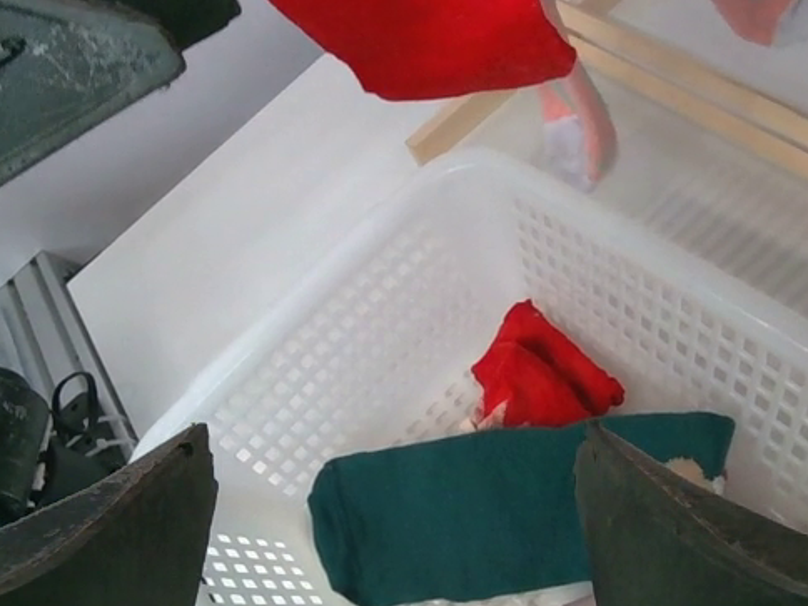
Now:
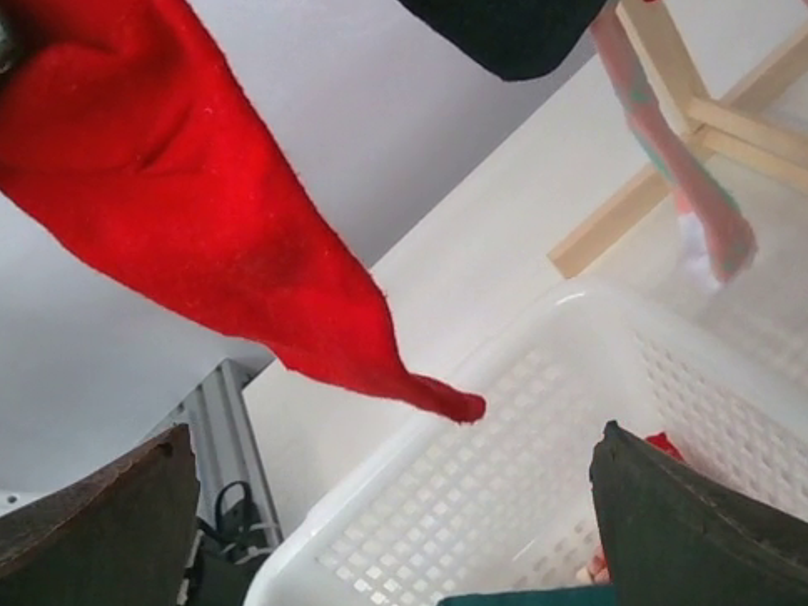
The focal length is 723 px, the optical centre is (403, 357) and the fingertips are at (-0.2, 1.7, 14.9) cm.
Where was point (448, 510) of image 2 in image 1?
[326, 380]
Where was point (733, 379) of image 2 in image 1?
[616, 239]
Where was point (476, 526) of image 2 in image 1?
[354, 394]
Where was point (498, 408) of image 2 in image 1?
[380, 276]
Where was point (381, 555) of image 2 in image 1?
[263, 425]
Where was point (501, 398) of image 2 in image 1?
[384, 267]
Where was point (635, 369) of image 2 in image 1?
[508, 239]
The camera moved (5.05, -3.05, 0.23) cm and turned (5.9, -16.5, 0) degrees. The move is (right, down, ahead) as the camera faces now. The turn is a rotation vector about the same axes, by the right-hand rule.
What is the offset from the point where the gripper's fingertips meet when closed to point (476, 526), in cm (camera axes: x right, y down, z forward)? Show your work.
Same point in image 1: (354, 394)
Lens distortion: small
Corrected for the turn = (354, 394) rotated by (-5.9, 16.5, 0) degrees = (566, 472)
Disparity in x = 566 - 476 = 90 px
Pixels from centre = 566 - 403 = 163 px
Depth = (focal length * move right - pixels from centre * move ahead) / disparity = (723 * 5.05 - 163 * 0.23) / 90 = (3651.15 - 37.49) / 90 = 3613.66 / 90 = 40.2 cm
Right of the camera = (x - centre x) * depth / focal length = (476 - 403) * 40.2 / 723 = 4.1 cm
Down from the camera = (y - centre y) * depth / focal length = (526 - 357) * 40.2 / 723 = 9.4 cm
From the fingertips = (right, down, depth) - fingertips = (4.1, 9.4, 40.2) - (-0.2, 1.7, 14.9) = (4.3, 7.7, 25.3) cm
Would the fingertips close on that exact spot? no
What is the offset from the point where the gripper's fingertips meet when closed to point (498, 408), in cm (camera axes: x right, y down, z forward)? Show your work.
Same point in image 1: (380, 276)
Lens distortion: small
Corrected for the turn = (380, 276) rotated by (-5.9, 16.5, 0) degrees = (592, 350)
Disparity in x = 592 - 498 = 94 px
Pixels from centre = 592 - 403 = 189 px
Depth = (focal length * move right - pixels from centre * move ahead) / disparity = (723 * 5.05 - 189 * 0.23) / 94 = (3651.15 - 43.47) / 94 = 3607.68 / 94 = 38.4 cm
Right of the camera = (x - centre x) * depth / focal length = (498 - 403) * 38.4 / 723 = 5.0 cm
Down from the camera = (y - centre y) * depth / focal length = (408 - 357) * 38.4 / 723 = 2.7 cm
From the fingertips = (right, down, depth) - fingertips = (5.0, 2.7, 38.4) - (-0.2, 1.7, 14.9) = (5.2, 1.0, 23.5) cm
Would the fingertips close on that exact spot? no
